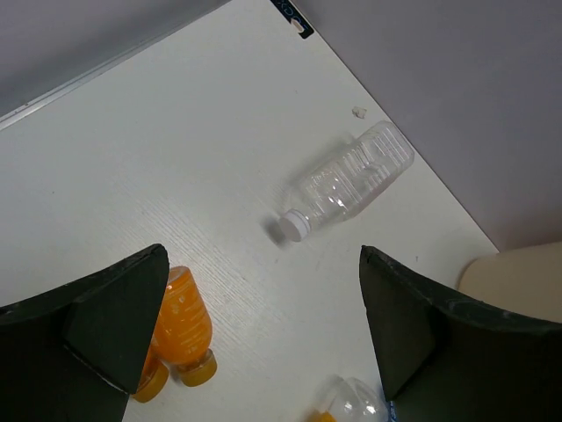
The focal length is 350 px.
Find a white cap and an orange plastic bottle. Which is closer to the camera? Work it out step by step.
White cap: at (293, 223), depth ~ 42.3 cm
Orange plastic bottle: at (182, 334), depth ~ 33.3 cm
Compare the depths: 33.3 < 42.3
Closer: orange plastic bottle
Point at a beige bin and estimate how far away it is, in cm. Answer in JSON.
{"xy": [520, 280], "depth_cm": 49.5}
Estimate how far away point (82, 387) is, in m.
0.085
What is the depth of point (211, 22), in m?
0.507
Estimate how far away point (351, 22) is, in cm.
55.0
